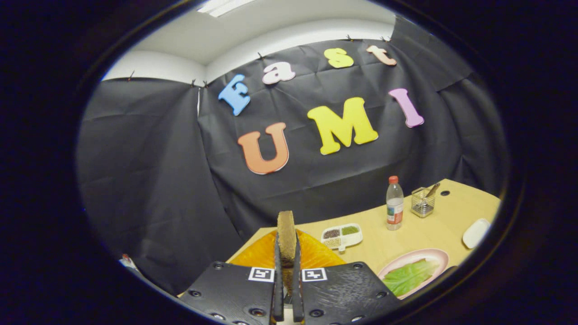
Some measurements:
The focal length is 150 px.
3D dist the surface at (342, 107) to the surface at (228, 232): 121 centimetres.
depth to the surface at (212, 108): 87 centimetres.
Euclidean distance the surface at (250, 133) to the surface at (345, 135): 58 centimetres.
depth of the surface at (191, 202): 70 centimetres.
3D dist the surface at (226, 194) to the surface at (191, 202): 26 centimetres.
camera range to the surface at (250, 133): 87 centimetres.
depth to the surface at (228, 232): 84 centimetres.
